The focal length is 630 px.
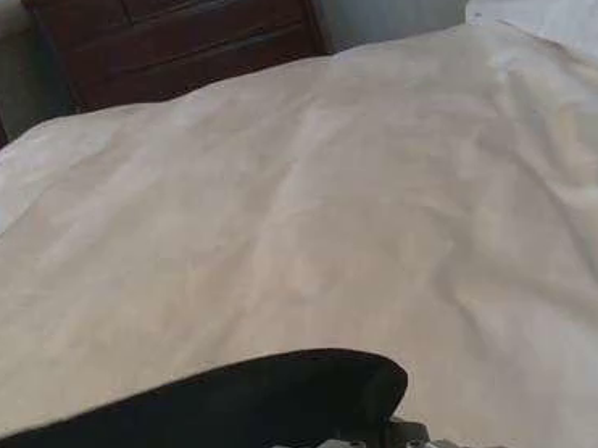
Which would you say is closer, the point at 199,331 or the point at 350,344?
the point at 350,344

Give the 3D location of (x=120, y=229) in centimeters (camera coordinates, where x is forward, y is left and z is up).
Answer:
(74.7, 20.5, -0.8)

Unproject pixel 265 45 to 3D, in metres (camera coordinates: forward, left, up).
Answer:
(2.762, 0.138, 0.746)

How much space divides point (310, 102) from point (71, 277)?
0.475 metres

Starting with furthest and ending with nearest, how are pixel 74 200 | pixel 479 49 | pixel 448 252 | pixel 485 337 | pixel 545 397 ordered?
pixel 479 49 > pixel 74 200 > pixel 448 252 > pixel 485 337 > pixel 545 397

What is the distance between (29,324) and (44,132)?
82.3cm

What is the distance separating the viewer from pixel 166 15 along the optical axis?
2.740 m

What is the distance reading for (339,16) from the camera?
313.7cm

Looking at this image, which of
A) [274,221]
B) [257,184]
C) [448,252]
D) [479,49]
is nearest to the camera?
[448,252]

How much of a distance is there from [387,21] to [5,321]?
2817 millimetres

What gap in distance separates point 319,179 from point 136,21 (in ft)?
7.677

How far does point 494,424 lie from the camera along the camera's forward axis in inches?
13.05

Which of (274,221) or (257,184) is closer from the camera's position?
(274,221)

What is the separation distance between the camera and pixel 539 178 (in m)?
0.553

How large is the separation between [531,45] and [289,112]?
35.8 cm

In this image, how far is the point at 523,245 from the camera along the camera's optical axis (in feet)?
1.538

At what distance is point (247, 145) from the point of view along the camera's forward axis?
0.881 meters

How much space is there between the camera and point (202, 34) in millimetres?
2763

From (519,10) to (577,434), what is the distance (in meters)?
0.826

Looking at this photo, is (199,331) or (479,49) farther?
(479,49)

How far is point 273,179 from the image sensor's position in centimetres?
74.0

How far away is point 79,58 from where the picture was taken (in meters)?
2.848

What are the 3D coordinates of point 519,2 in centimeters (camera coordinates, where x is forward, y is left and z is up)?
(98.1, -34.0, 34.0)
